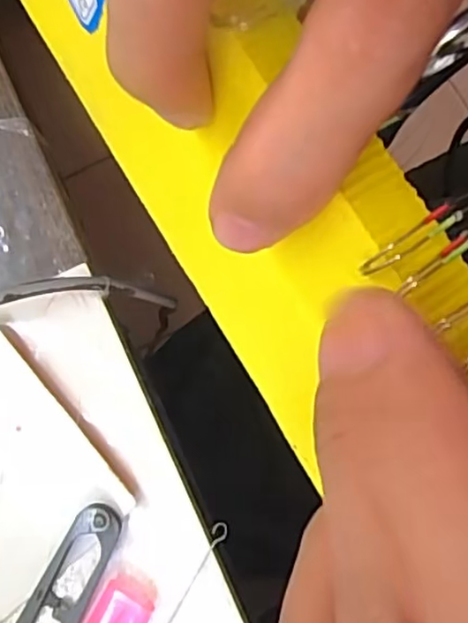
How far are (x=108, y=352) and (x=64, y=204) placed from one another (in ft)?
0.232

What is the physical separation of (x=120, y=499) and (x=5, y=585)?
0.055 metres

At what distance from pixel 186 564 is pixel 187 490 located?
0.027m

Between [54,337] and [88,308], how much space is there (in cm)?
1.9

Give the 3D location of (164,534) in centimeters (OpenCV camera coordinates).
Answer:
(-2.7, 8.5, 24.0)

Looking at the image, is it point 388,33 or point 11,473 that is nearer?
point 388,33

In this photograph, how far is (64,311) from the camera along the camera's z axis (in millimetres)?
255

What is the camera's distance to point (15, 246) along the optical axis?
262 millimetres

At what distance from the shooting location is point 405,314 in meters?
0.084

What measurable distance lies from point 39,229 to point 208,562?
151 mm

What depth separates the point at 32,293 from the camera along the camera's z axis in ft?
0.806

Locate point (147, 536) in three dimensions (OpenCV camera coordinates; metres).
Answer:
(-0.033, 0.086, 0.240)

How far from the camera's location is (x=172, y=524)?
0.240 meters

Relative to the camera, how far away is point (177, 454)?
250 mm

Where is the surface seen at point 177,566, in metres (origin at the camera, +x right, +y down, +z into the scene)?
(-0.022, 0.096, 0.238)

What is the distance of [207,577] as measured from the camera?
0.776 feet

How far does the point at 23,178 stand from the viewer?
0.267 metres

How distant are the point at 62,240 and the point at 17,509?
0.112 meters

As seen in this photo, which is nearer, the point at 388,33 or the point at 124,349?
the point at 388,33

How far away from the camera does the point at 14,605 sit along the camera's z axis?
0.234 metres
